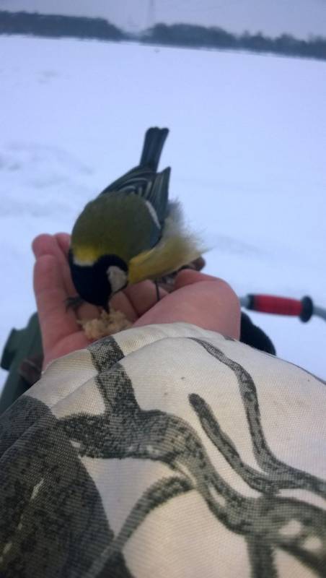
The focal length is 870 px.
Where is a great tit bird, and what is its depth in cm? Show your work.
Position in the image: (130, 231)
Edges: (91, 302), (168, 131)
Apparent size = √((168 - 91)² + (302 - 131)²) = 188 px
Physical size ≈ 10.5 cm
Depth = focal length · physical size / apparent size = 870 · 10.5 / 188 = 48.6 cm
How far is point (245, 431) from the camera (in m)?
0.263
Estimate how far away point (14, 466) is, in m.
0.256
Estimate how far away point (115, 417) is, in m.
0.260
